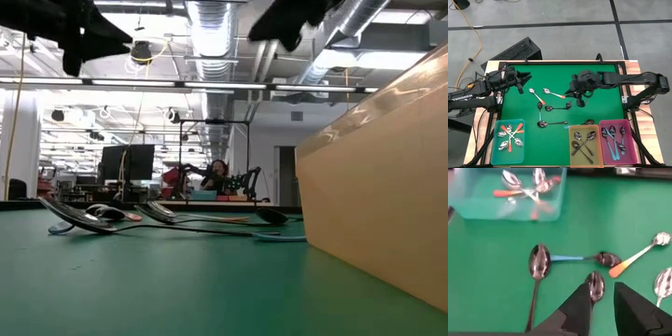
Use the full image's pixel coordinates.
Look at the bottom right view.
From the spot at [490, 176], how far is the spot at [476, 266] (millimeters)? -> The 3D distance between the spot at [490, 176] and the spot at [476, 266] comes to 290 mm.
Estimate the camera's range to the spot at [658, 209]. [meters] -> The estimated depth of the spot at [658, 209] from the camera is 0.464 m.
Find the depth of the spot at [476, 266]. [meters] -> The range from the camera to the spot at [476, 266] is 0.425 m.
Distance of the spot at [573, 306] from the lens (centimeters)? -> The camera sees the spot at [573, 306] at a depth of 7.4 cm.
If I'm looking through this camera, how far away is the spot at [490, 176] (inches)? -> From the lens, the spot at [490, 176] is about 23.1 in away.
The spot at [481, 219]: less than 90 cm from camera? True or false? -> true
